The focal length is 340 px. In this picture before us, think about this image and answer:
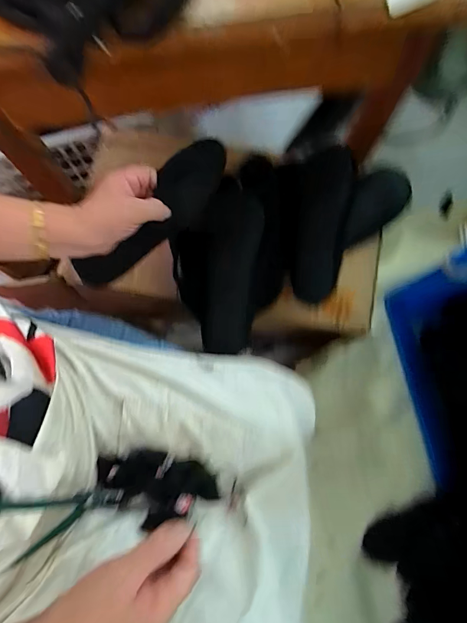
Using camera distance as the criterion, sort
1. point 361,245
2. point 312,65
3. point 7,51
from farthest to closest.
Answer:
point 361,245 > point 312,65 > point 7,51

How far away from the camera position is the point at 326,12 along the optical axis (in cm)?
37.4

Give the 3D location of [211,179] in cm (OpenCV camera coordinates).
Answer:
(-2.7, -16.5, 43.0)

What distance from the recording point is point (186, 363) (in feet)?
1.390

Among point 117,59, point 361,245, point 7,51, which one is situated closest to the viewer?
point 7,51

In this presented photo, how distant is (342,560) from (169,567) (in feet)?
1.952

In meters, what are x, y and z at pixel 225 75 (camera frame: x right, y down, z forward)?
(-0.010, -0.284, 0.418)

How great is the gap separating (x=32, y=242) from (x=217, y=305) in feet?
0.929

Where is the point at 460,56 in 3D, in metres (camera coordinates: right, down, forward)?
(0.587, -0.660, 0.911)

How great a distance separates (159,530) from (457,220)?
107.4 cm

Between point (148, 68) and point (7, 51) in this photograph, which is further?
point (148, 68)

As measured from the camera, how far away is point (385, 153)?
0.979 meters

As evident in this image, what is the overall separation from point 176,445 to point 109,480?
9.5 centimetres

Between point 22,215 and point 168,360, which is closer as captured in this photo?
point 22,215

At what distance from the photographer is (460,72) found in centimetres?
95.6

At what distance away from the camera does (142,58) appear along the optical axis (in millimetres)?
374

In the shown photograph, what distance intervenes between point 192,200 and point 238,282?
154 millimetres

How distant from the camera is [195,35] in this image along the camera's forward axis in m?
0.364

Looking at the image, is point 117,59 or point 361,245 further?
point 361,245

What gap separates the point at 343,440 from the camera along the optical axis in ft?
2.677

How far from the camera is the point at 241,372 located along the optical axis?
1.392ft

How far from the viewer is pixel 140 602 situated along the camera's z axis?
0.861ft

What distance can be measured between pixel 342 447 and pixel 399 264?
1.641 ft
